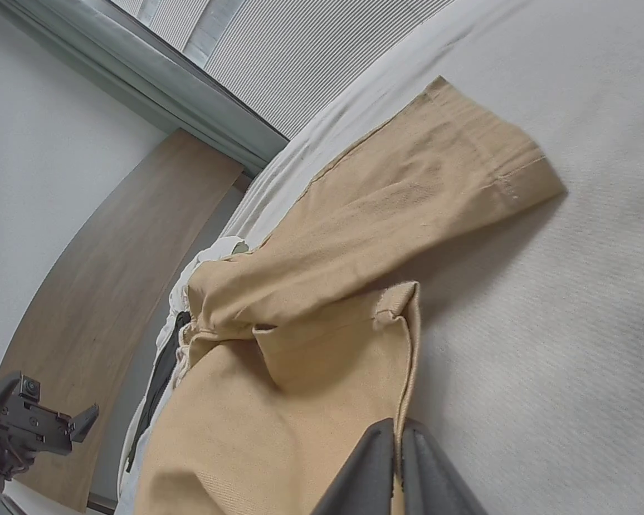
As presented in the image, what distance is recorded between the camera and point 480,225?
3.74 inches

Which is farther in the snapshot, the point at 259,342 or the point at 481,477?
the point at 259,342

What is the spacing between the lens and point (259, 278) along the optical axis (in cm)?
18.0

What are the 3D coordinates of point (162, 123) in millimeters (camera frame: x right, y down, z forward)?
(-792, -634, 1298)

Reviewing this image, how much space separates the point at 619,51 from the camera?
8.1cm

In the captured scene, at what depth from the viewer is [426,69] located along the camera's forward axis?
0.309 meters

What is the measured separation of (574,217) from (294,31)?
125.7 centimetres

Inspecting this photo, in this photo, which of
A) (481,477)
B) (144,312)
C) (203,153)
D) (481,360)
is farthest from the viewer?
(203,153)

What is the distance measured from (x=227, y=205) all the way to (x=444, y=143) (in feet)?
4.393

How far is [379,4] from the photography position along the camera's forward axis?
31.87 inches

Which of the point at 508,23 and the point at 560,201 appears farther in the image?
the point at 508,23

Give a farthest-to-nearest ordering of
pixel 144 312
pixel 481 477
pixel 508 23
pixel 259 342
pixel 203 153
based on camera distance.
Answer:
pixel 203 153 > pixel 144 312 > pixel 508 23 > pixel 259 342 > pixel 481 477

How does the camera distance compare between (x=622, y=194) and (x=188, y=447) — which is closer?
(x=622, y=194)

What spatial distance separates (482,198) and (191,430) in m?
0.168

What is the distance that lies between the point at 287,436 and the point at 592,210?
156mm

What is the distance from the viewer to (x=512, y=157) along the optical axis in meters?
0.095

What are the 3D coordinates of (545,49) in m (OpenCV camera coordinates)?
(0.147, -0.153, 0.137)

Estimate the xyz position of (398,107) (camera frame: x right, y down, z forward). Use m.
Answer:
(0.080, -0.173, 0.301)

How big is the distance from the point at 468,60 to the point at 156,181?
125.7 centimetres

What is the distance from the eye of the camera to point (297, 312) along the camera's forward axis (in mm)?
131

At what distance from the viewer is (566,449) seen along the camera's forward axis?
4.5 centimetres

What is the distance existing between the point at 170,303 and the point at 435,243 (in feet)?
2.183

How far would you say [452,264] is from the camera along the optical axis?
0.112m
